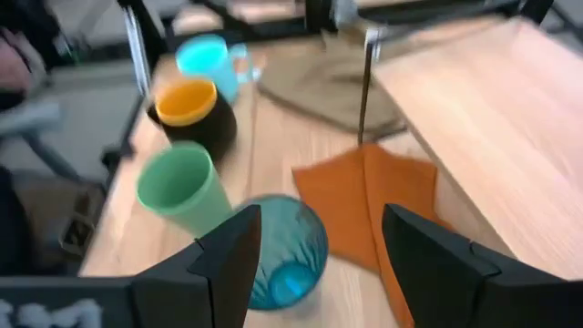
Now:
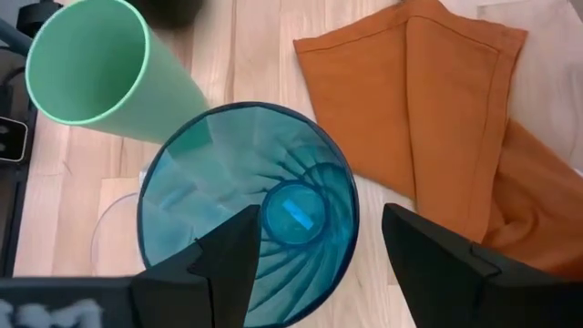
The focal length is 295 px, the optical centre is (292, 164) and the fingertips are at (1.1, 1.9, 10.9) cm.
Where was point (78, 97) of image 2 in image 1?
[161, 197]
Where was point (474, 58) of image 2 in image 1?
[408, 180]
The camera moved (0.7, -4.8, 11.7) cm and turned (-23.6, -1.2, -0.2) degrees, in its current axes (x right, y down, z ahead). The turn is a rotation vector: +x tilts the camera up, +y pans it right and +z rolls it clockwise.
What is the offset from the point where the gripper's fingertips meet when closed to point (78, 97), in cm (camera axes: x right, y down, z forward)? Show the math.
Same point in image 1: (161, 197)
Lens distortion: small
Without the rotation = (161, 197) rotated by (23.6, 1.2, 0.2) degrees = (163, 72)
Disparity in x = 163 − 78 = 85 px
Pixels from centre = 163 − 292 = -129 px
Depth = (focal length × move right − pixels from centre × move ahead) / disparity = (295 × 0.7 − (-129) × 11.7) / 85 = (206.5 − (-1509.3)) / 85 = 1715.8 / 85 = 20.2 cm
Right of the camera ≈ -14.9 cm
Down from the camera ≈ -4.6 cm
From the fingertips = (right, down, depth) − fingertips = (-14.9, -4.6, 20.2) − (1.1, 1.9, 10.9) = (-16.0, -6.5, 9.3) cm
Between the fingers? no
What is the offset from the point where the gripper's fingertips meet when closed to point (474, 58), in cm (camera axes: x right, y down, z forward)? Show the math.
Same point in image 1: (408, 180)
Lens distortion: small
Without the rotation = (408, 180) rotated by (23.6, 1.2, 0.2) degrees = (423, 54)
Disparity in x = 423 − 474 = -51 px
Pixels from centre = 423 − 292 = 131 px
Depth = (focal length × move right − pixels from centre × move ahead) / disparity = (295 × 0.7 − 131 × 11.7) / (-51) = (206.5 − 1532.7) / (-51) = -1326.2 / (-51) = 26.0 cm
Right of the camera ≈ 16.2 cm
Down from the camera ≈ -9.4 cm
From the fingertips = (right, down, depth) − fingertips = (16.2, -9.4, 26.0) − (1.1, 1.9, 10.9) = (15.1, -11.3, 15.1) cm
Between the fingers? no
